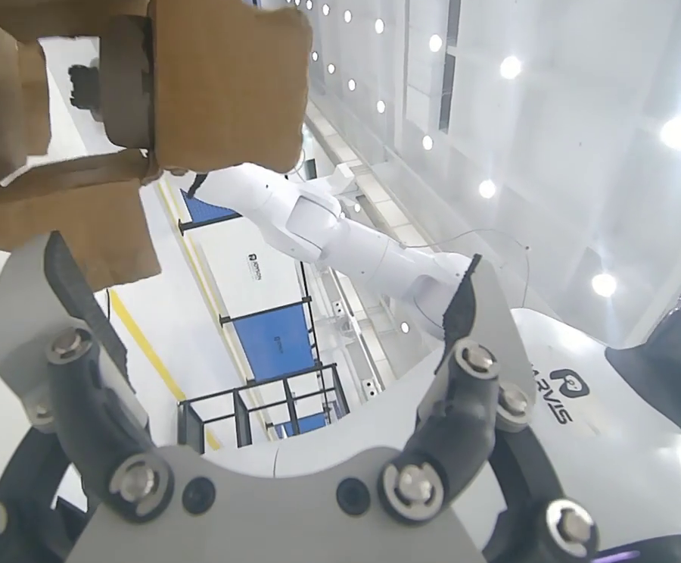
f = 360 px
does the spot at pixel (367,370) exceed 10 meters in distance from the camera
no
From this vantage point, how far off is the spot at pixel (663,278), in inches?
137 inches
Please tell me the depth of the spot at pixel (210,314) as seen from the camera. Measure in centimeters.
377 centimeters
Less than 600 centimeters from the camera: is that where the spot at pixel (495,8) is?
yes
